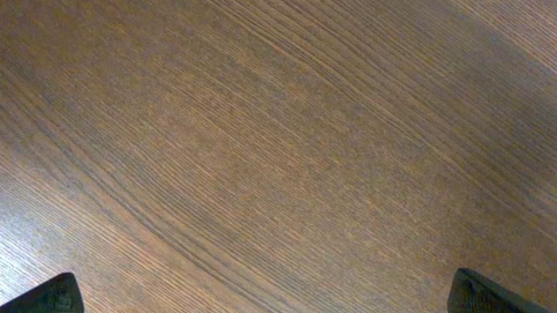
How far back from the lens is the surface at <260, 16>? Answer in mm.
Approx. 282 mm

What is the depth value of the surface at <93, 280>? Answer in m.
Approx. 0.268 m

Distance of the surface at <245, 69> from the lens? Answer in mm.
Approx. 280 mm

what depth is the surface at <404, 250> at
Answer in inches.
Approx. 11.0 in

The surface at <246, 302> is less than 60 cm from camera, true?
Yes

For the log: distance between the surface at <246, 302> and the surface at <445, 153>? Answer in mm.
Approx. 185 mm

